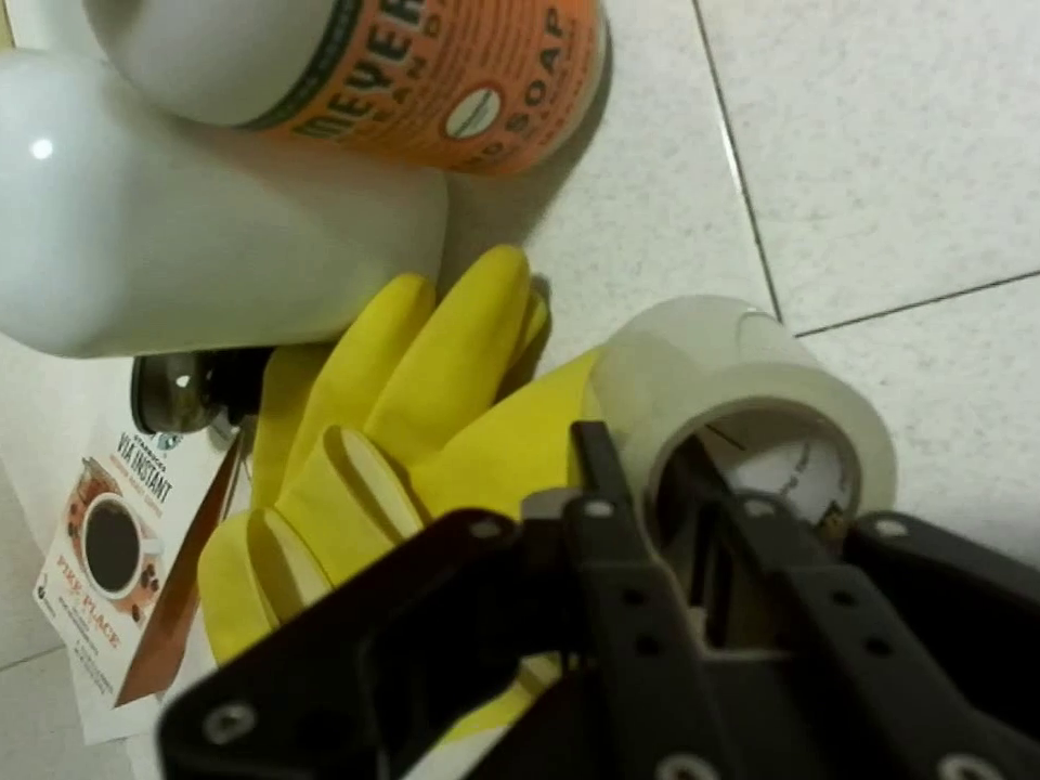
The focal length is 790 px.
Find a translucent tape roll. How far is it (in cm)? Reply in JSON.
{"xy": [707, 375], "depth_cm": 14.8}
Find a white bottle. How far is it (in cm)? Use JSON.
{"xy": [129, 231], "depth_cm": 17.2}
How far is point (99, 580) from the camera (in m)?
0.377
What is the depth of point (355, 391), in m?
0.235
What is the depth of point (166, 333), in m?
0.192
